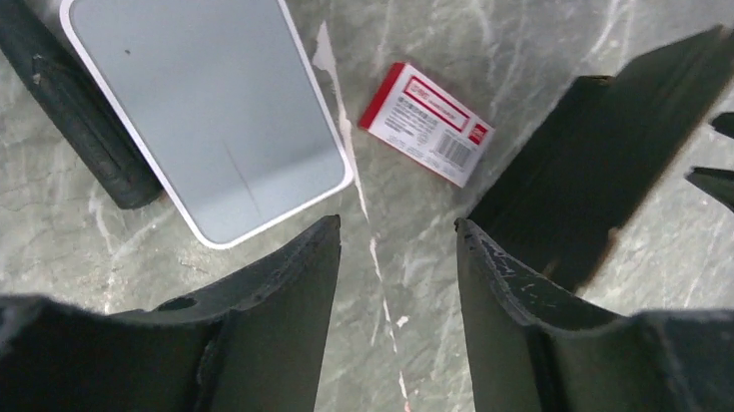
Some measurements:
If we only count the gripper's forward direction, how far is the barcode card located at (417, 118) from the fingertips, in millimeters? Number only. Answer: 77
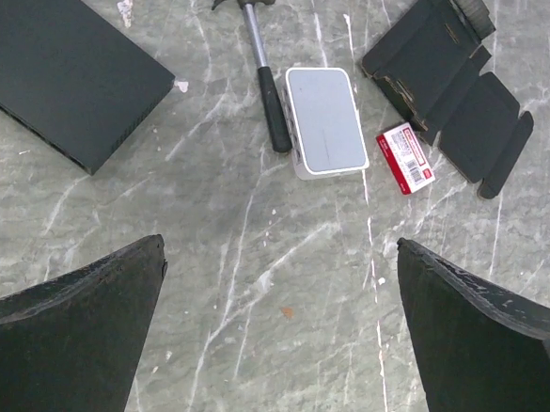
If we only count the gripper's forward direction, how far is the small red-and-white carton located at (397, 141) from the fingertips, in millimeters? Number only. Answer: 232
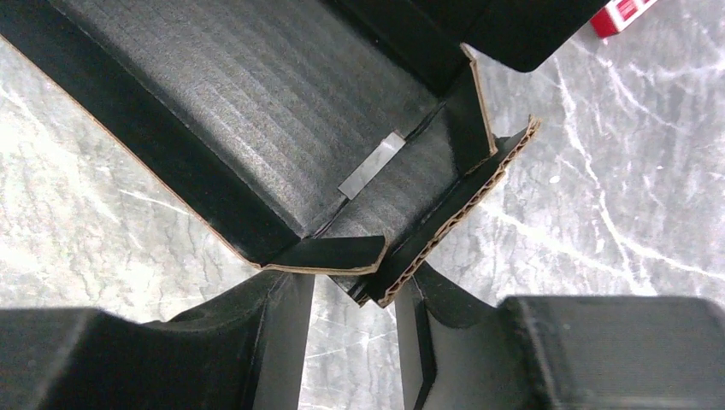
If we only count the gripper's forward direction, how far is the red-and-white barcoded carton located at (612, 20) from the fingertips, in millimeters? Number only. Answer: 120
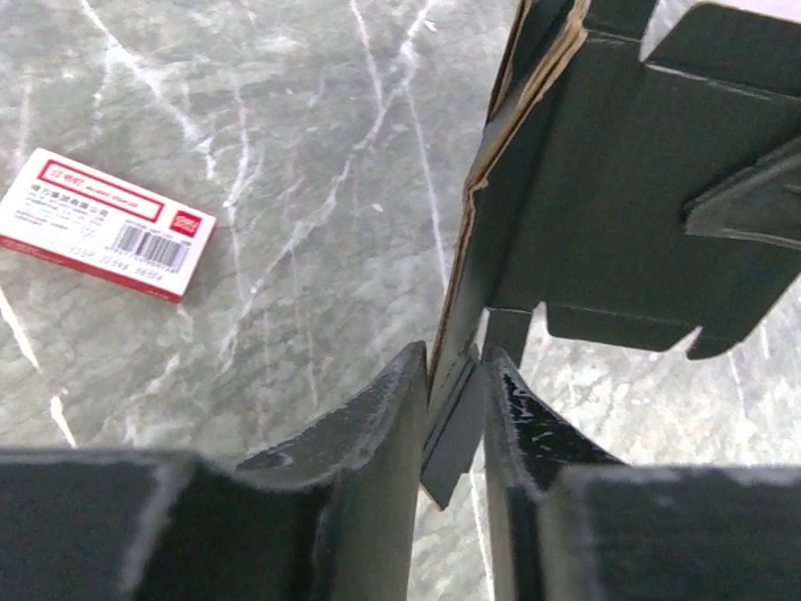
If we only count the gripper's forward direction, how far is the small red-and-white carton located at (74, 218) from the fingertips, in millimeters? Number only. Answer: 76
